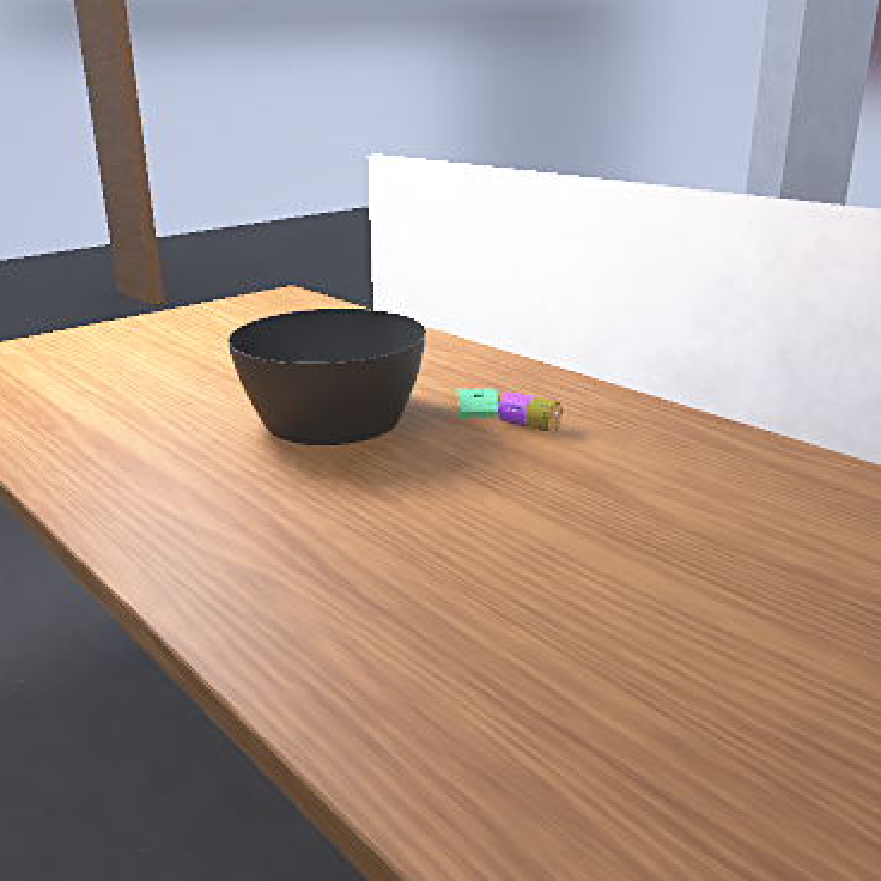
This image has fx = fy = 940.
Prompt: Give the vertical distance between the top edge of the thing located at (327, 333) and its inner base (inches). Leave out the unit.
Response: 3.6

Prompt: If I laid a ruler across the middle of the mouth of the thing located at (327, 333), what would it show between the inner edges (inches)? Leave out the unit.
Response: 8.3

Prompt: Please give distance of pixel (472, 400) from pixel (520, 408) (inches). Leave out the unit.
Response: 3.3

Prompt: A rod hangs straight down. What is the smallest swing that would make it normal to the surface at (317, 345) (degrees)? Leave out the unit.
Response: 73

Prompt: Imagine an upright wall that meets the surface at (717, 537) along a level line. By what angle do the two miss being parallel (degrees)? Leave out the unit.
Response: 90

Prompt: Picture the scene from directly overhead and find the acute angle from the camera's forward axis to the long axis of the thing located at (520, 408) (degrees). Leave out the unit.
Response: 56

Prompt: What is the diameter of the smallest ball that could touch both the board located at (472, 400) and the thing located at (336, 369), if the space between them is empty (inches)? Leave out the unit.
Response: 2.3

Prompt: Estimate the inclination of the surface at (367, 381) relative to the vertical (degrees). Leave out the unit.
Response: 13

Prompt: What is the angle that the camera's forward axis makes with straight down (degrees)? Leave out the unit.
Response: 68

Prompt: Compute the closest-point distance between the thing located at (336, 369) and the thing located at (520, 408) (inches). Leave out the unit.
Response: 3.7

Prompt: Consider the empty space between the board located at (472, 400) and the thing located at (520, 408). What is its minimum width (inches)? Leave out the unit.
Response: 0.4

